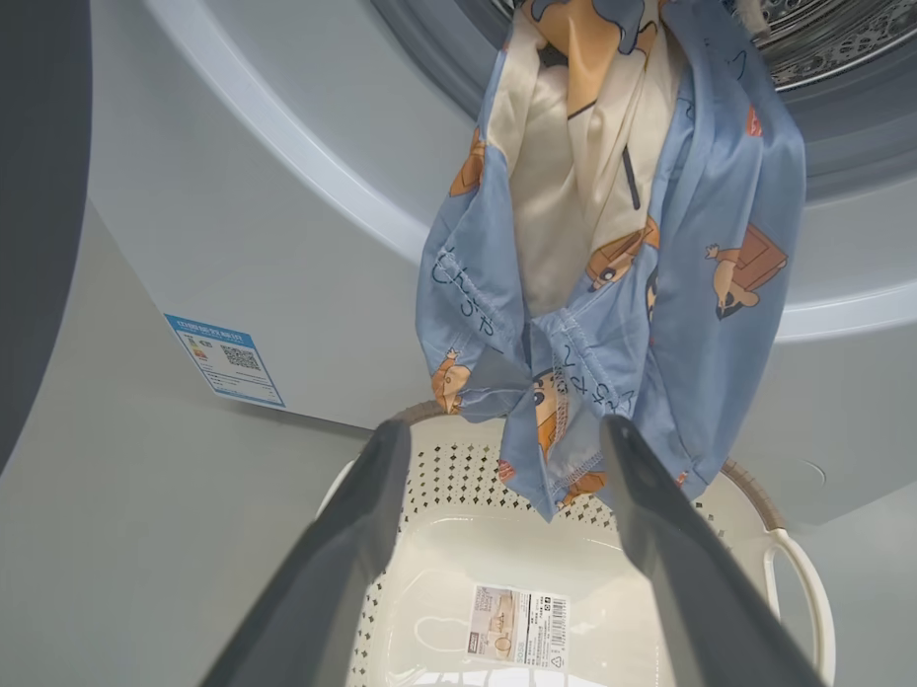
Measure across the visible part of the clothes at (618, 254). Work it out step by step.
Actual size ~ 16.6 cm
Edge pixels: (447, 196), (782, 310)
Apparent size = sqrt((782 - 447)**2 + (310 - 196)**2) = 354 px
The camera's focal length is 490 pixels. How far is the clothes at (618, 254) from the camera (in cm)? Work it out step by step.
Distance = focal length * actual size / apparent size = 490 * 16.6 / 354 = 23.0 cm
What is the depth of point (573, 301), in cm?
24.1
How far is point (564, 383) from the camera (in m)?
0.241
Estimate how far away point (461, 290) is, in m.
0.228
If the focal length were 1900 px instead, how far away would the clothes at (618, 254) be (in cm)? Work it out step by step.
Distance = focal length * actual size / apparent size = 1900 * 16.6 / 354 = 89.1 cm
